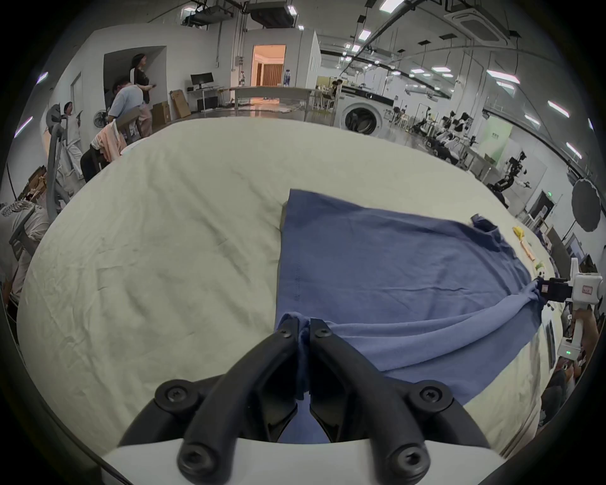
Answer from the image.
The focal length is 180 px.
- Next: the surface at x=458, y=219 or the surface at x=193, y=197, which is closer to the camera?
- the surface at x=193, y=197
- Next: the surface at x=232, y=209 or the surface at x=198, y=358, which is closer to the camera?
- the surface at x=198, y=358
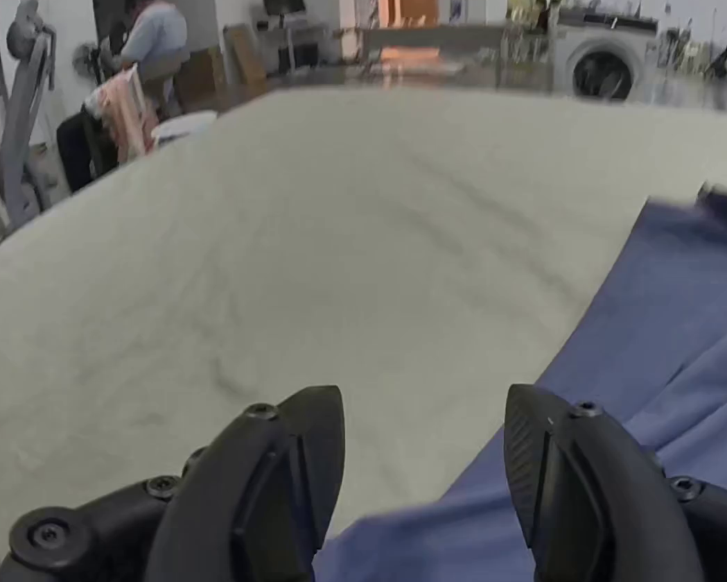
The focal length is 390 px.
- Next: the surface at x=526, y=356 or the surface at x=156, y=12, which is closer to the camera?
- the surface at x=526, y=356
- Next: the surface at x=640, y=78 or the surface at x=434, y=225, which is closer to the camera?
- the surface at x=434, y=225
